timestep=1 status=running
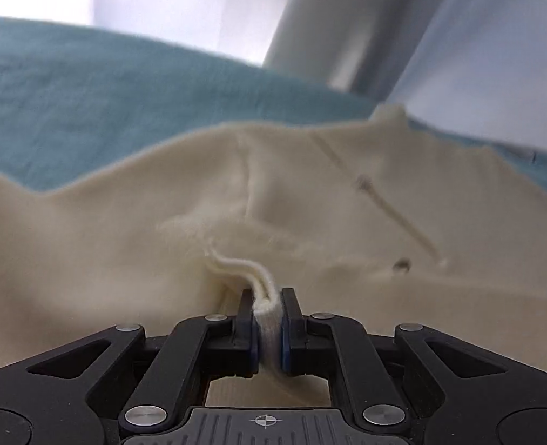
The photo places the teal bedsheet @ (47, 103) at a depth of 22.8 cm.
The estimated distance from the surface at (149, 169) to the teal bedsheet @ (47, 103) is 10.4 cm.
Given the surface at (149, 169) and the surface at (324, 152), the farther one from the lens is the surface at (324, 152).
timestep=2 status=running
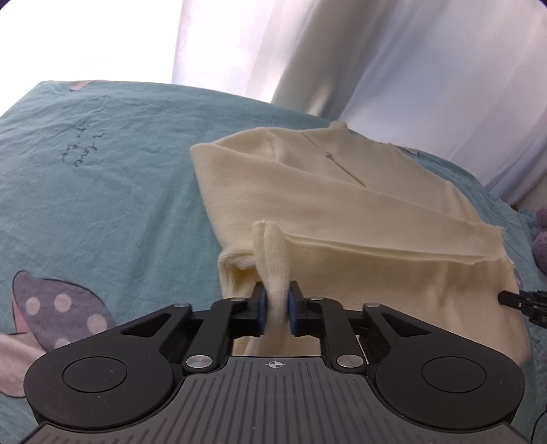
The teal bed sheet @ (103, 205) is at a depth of 19.9 cm.
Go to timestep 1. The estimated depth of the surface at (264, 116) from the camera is 27.2 cm.
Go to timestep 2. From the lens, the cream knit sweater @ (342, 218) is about 24.4 cm away.
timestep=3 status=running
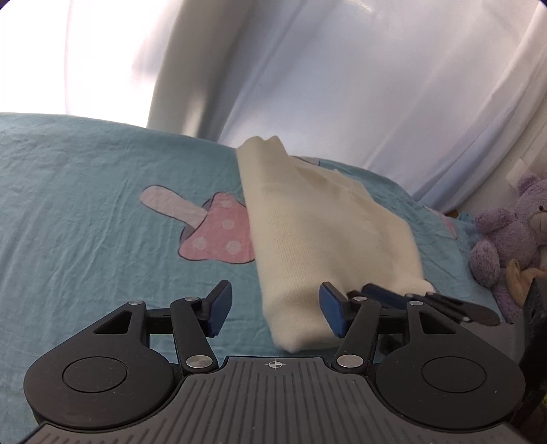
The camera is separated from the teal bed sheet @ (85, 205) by 23.1 cm.
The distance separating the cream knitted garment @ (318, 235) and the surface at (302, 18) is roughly 35.1 cm.
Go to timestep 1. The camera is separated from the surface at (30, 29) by 27.3 cm.
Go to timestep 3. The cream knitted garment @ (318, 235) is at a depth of 25.8 cm.
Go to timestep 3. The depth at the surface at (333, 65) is 39.2 cm.
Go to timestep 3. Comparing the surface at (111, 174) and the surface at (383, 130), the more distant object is the surface at (383, 130).
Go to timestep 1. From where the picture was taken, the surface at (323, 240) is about 20.4 cm away.
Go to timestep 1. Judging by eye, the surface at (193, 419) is 6.1 cm from the camera.
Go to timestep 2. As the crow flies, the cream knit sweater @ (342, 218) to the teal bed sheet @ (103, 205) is 23.0 cm.
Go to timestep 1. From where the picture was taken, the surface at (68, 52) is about 26.5 cm away.
